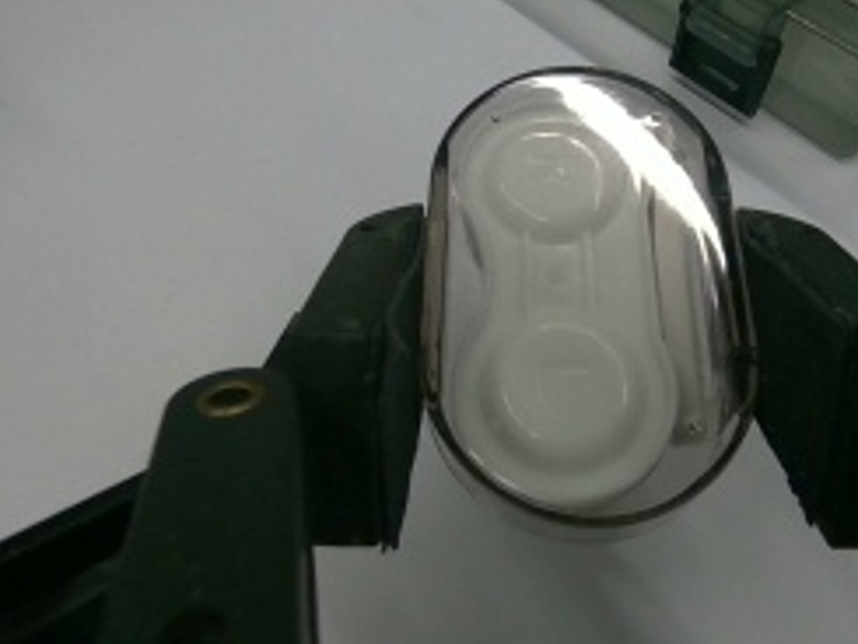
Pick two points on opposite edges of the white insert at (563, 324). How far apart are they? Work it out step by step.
Real size ≈ 4.2 cm
Edge pixels: (563, 120), (563, 505)
Apparent size = 505 - 120 = 385 px
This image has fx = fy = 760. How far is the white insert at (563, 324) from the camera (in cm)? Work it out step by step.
Depth = focal length · real size / apparent size = 760 · 4.2 / 385 = 8.3 cm
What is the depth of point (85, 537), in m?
0.07
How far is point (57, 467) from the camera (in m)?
0.14
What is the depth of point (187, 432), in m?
0.06
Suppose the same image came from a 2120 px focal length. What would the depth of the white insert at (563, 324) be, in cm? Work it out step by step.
Depth = focal length · real size / apparent size = 2120 · 4.2 / 385 = 23.1 cm
